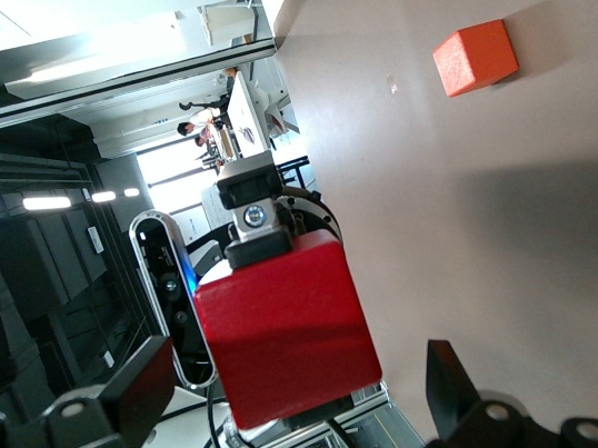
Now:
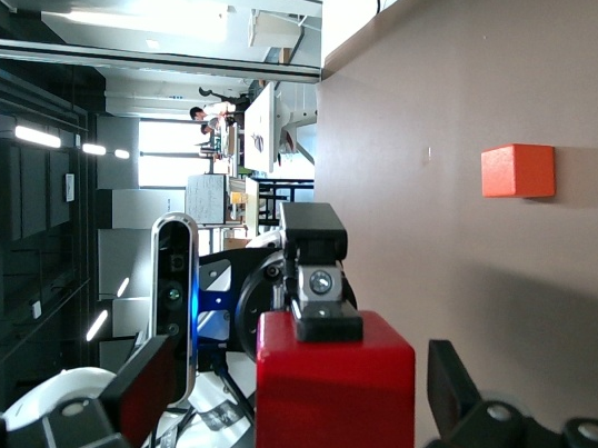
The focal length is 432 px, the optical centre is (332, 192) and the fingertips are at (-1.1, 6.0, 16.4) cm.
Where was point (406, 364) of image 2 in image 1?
[335, 258]
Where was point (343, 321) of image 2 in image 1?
[268, 238]
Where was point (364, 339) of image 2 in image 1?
[293, 250]
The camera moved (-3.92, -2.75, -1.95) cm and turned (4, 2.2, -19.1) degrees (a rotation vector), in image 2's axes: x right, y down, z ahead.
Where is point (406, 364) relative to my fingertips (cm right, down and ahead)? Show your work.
In image 1: (335, 258)
Lens distortion: small
Corrected for the turn = (335, 258) rotated by (-4, -2.2, 19.1) degrees = (292, 283)
Parallax in x = 292 - 406 = -114 px
Pixels from centre = 292 - 332 = -40 px
Depth = (focal length × move right - pixels from centre × move ahead) / parallax = (432 × (-3.92) - (-40) × (-1.95)) / (-114) = (-1693.44 - 78) / (-114) = -1771.44 / (-114) = 15.5 cm
Right of the camera = (x - centre x) × depth / focal length = (406 - 332) × 15.5 / 432 = 2.7 cm
Down from the camera = (y - centre y) × depth / focal length = (364 - 192) × 15.5 / 432 = 6.2 cm
Offset = (right, down, depth) - fingertips = (2.7, 6.2, 15.5) - (-1.1, 6.0, 16.4) = (3.8, 0.2, -0.9) cm
Would the fingertips close on that exact spot? maybe
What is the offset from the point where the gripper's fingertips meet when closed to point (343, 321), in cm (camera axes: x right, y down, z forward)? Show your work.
In image 1: (268, 238)
Lens distortion: small
Corrected for the turn = (268, 238) rotated by (-4, -2.2, 19.1) degrees = (234, 242)
Parallax in x = 234 - 343 = -109 px
Pixels from centre = 234 - 332 = -98 px
Depth = (focal length × move right - pixels from centre × move ahead) / parallax = (432 × (-3.92) - (-98) × (-1.95)) / (-109) = (-1693.44 - 191.1) / (-109) = -1884.54 / (-109) = 17.3 cm
Right of the camera = (x - centre x) × depth / focal length = (343 - 332) × 17.3 / 432 = 0.4 cm
Down from the camera = (y - centre y) × depth / focal length = (321 - 192) × 17.3 / 432 = 5.2 cm
Offset = (right, down, depth) - fingertips = (0.4, 5.2, 17.3) - (-1.1, 6.0, 16.4) = (1.5, -0.8, 0.9) cm
Would the fingertips close on that exact spot? maybe
